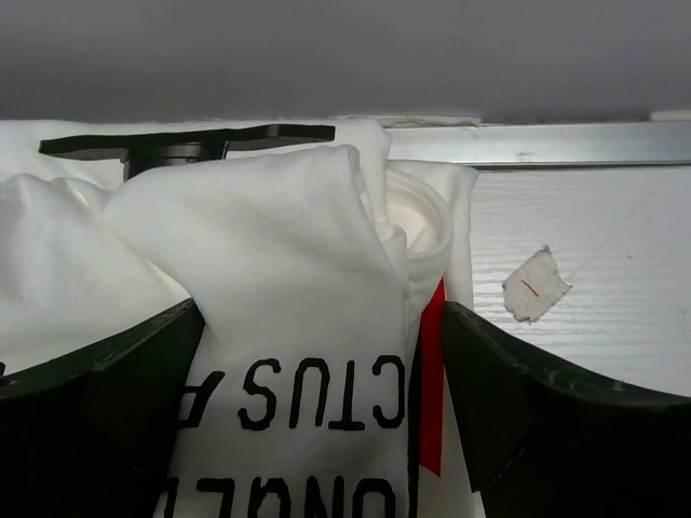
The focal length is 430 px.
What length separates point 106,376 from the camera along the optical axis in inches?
3.38

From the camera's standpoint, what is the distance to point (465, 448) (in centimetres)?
11.9

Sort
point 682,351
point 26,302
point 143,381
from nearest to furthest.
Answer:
point 143,381
point 26,302
point 682,351

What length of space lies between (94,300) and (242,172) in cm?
6.2

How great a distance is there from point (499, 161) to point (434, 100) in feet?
0.132

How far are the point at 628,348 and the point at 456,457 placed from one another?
0.286ft

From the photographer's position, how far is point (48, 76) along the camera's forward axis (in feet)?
0.614

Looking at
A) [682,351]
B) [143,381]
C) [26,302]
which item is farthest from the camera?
[682,351]

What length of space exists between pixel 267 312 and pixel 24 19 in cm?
14.9

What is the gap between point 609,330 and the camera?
0.171 metres

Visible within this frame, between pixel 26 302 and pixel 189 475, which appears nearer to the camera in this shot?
pixel 189 475

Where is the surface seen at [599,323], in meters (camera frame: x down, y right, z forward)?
(0.025, 0.108, 0.172)

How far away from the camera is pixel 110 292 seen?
0.134 meters

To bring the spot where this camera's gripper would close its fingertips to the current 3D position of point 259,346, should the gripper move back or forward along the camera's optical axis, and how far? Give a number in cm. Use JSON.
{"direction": "back", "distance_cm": 2.2}

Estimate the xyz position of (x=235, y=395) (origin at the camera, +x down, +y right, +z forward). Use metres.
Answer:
(0.038, -0.029, 0.120)

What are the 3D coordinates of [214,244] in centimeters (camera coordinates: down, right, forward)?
(-0.6, -3.9, 13.3)

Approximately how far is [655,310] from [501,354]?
0.394ft

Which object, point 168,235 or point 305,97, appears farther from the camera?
point 305,97

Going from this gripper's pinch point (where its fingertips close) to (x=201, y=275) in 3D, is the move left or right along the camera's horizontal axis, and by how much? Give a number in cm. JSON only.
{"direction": "left", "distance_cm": 3.7}

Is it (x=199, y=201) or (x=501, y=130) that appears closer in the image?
(x=199, y=201)

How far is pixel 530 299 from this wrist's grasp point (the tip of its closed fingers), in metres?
0.091

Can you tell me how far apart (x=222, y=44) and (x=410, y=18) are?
7.2 centimetres

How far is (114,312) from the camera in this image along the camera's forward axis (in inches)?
5.25

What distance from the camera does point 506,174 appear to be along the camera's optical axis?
18.8cm

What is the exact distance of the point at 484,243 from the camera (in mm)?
184

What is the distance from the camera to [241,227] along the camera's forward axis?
0.436 feet

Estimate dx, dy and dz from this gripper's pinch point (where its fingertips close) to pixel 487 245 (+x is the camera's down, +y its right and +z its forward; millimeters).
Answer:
(-24, 71, 34)
